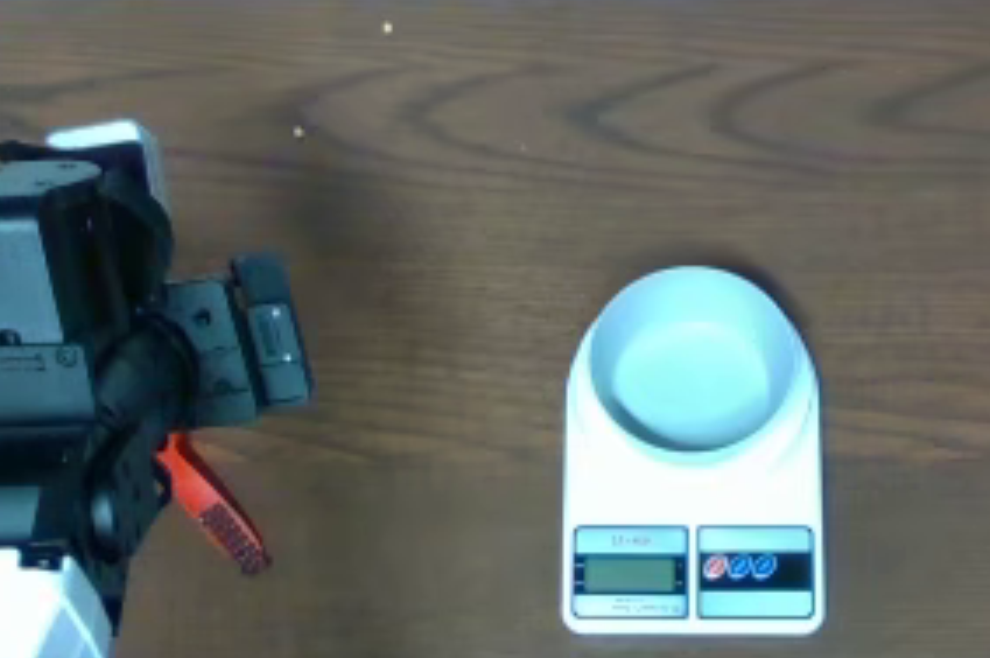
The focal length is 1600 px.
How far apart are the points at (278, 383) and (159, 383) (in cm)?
8.2
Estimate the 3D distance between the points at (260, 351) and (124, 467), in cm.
17.0
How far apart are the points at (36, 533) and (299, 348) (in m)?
0.221
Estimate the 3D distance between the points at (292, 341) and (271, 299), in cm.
2.0
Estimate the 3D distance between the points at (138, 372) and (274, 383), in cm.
9.4
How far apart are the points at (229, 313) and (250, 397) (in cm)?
3.8
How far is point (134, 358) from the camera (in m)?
0.634
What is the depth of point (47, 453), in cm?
52.9
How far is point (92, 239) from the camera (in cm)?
57.2
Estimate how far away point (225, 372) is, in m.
0.692
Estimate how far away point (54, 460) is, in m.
0.527
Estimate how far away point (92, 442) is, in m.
0.538
